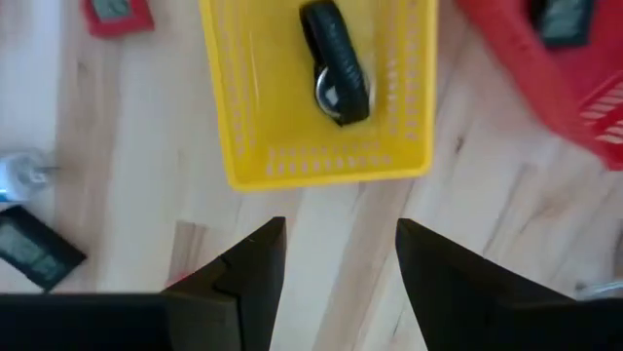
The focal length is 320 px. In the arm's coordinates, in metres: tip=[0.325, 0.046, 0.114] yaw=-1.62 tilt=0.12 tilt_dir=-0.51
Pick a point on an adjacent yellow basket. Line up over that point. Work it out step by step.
Adjacent yellow basket: pixel (288, 149)
Going straight down, the gripper lands at: (325, 182)
Error right in the picture ≈ -0.021 m
Error up in the picture ≈ 0.010 m
Picture right, in the arm's axes = (cos(yaw), sin(yaw)) = (cos(-1.62), sin(-1.62)) = (-0.049, -0.999)
Picture up, in the arm's axes = (-sin(yaw), cos(yaw)) = (0.999, -0.049)
Move = error right * picture right + error up * picture up = -0.021 * (-0.049, -0.999) + 0.010 * (0.999, -0.049) = (0.011, 0.020) m
Target = tip + move = (0.325, 0.046) + (0.011, 0.020) = (0.336, 0.066) m
Distance to move = sqrt(0.011^2 + 0.020^2) = 0.023 m
Lined up already (within 0.02 m)? 0.023 >= 0.02, so no
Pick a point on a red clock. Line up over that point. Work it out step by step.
Red clock: pixel (118, 18)
Going straight down, the gripper lands at: (325, 182)
Error right in the picture ≈ -0.120 m
Error up in the picture ≈ 0.090 m
Picture right, in the arm's axes = (cos(yaw), sin(yaw)) = (cos(-1.62), sin(-1.62)) = (-0.049, -0.999)
Picture up, in the arm's axes = (-sin(yaw), cos(yaw)) = (0.999, -0.049)
Move = error right * picture right + error up * picture up = -0.120 * (-0.049, -0.999) + 0.090 * (0.999, -0.049) = (0.096, 0.115) m
Target = tip + move = (0.325, 0.046) + (0.096, 0.115) = (0.421, 0.161) m
Distance to move = sqrt(0.096^2 + 0.115^2) = 0.150 m
Lined up already (within 0.02 m)? 0.150 >= 0.02, so no
